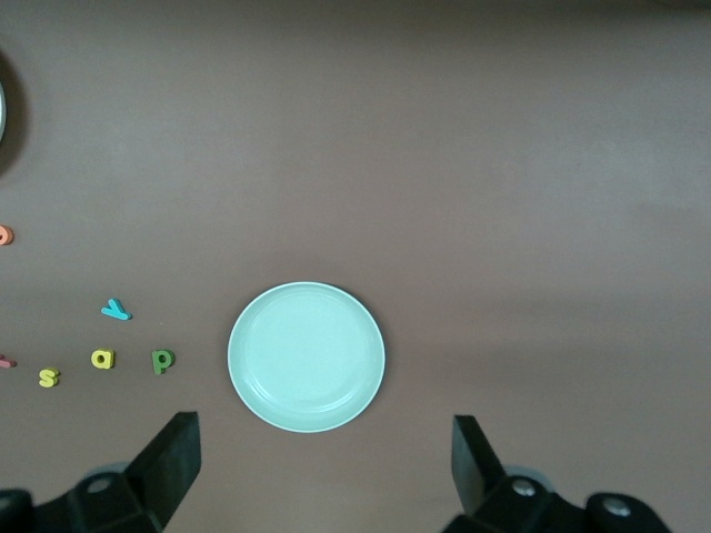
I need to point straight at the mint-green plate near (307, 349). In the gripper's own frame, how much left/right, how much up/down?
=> 5.2 cm to the left and 9.2 cm down.
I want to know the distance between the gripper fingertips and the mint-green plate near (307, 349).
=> 40.4 cm.
